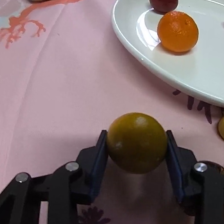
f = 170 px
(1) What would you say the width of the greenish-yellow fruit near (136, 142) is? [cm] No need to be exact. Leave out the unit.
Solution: 4
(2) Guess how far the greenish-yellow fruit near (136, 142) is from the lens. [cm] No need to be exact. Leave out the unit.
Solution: 9
